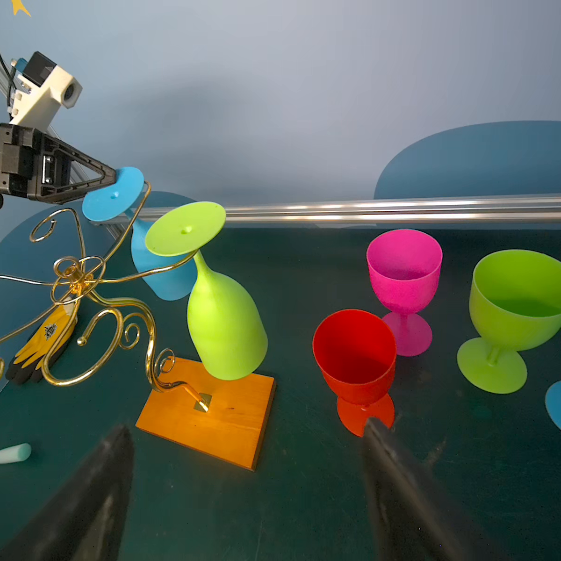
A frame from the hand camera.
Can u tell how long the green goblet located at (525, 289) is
Best guess, 18.0 cm.
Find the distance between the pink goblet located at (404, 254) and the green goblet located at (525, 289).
Roughly 12.9 cm in a straight line.
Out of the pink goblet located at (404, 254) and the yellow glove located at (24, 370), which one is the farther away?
The yellow glove lies farther out.
